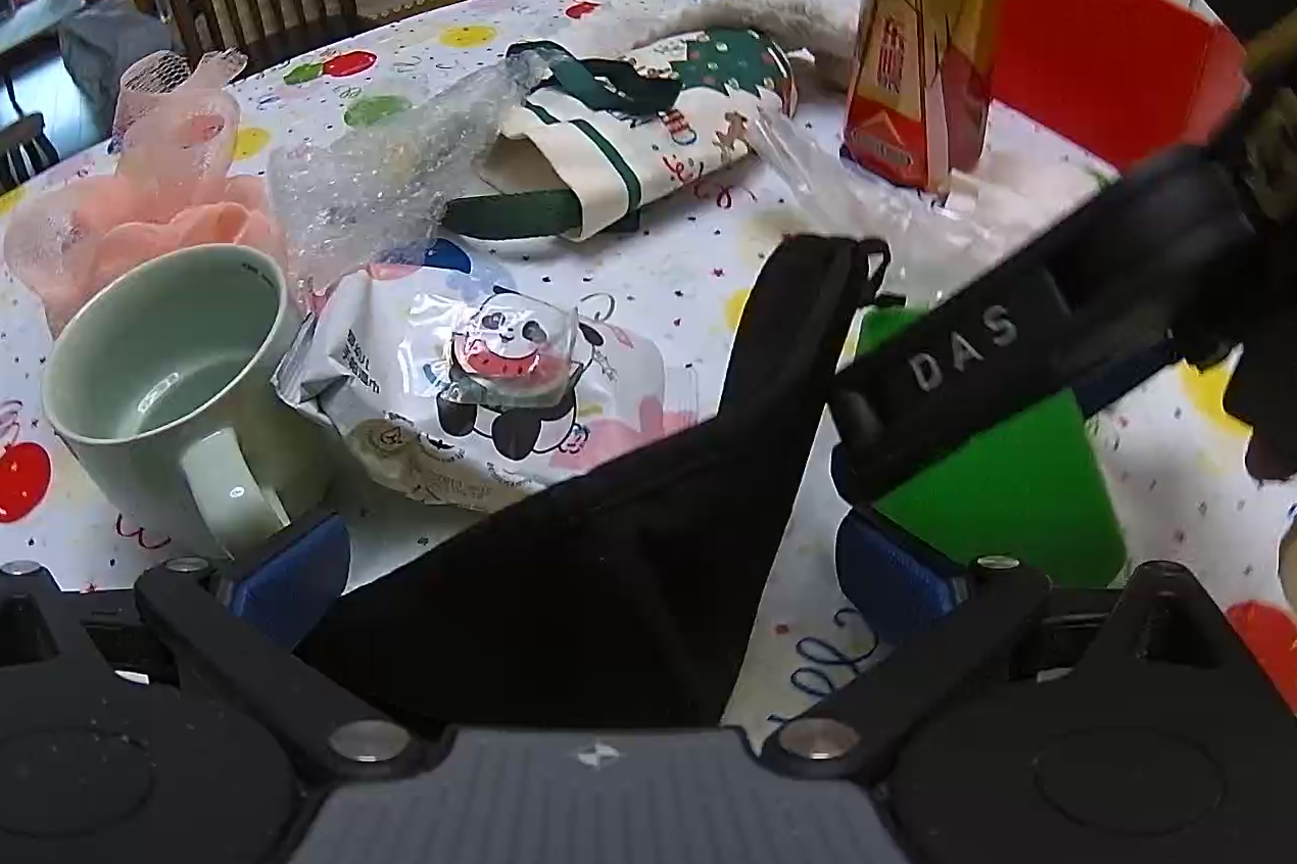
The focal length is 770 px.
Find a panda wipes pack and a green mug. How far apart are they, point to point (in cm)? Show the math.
Panda wipes pack: at (469, 391), depth: about 22.2 cm
Green mug: at (156, 391), depth: about 23.0 cm
Difference in the image plane: about 11.2 cm
Depth difference = 23.0 - 22.2 = 0.8 cm
Total distance = sqrt(difference in the image plane^2 + depth difference^2) = sqrt(11.2^2 + 0.8^2) = 11.2 cm
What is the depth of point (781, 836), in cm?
4.5
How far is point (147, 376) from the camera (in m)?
0.226
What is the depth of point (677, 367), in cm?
26.8
